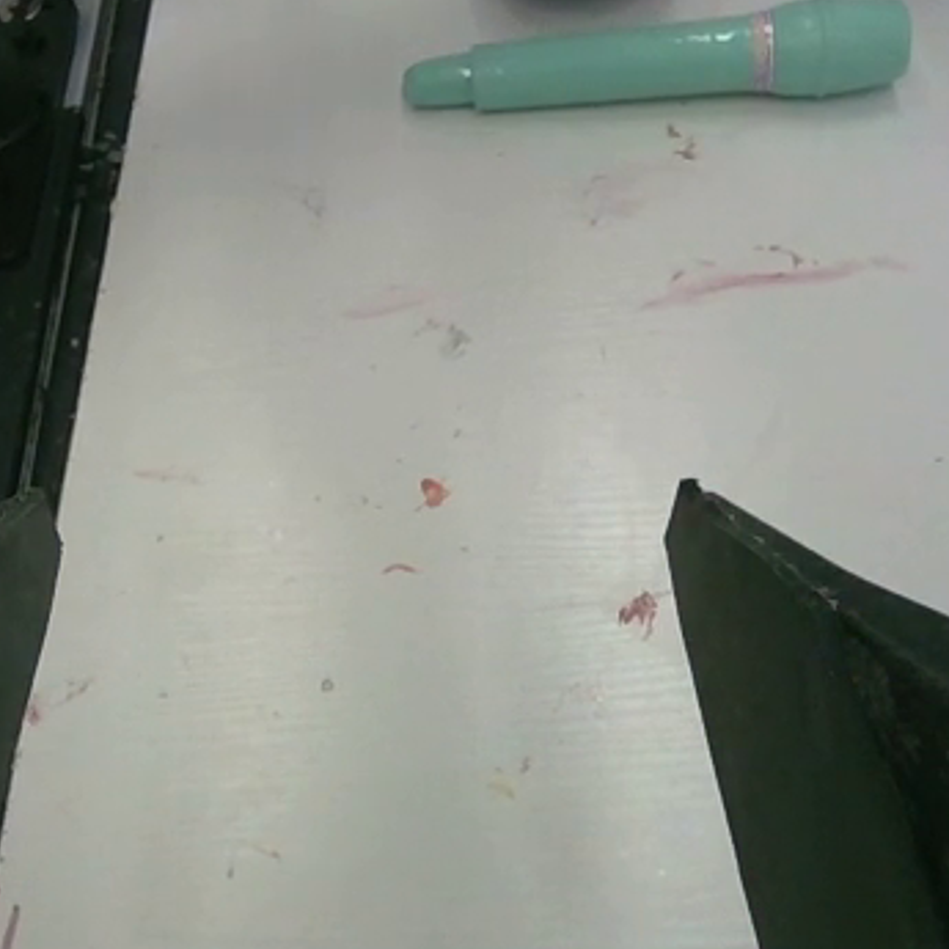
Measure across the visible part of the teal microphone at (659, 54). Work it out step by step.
Actual span ≈ 22.8 cm
Edges: (417, 64), (909, 44)
Apparent span = sqrt((909 - 417)^2 + (64 - 44)^2) = 492 px
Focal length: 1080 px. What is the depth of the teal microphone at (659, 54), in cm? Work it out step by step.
Depth = focal length * actual span / apparent span = 1080 * 22.8 / 492 = 50.0 cm
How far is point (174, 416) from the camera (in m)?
0.470
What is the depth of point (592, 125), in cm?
52.9
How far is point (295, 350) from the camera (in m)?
0.481
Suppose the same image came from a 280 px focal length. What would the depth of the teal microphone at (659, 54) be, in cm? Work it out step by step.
Depth = focal length * actual span / apparent span = 280 * 22.8 / 492 = 13.0 cm
